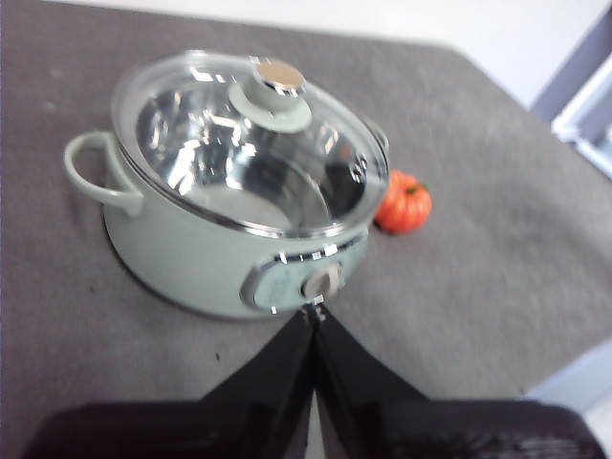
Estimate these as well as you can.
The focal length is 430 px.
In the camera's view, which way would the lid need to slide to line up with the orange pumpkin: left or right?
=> Right
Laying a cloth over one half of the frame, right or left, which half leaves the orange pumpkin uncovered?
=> Left
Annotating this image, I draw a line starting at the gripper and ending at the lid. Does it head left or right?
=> Left
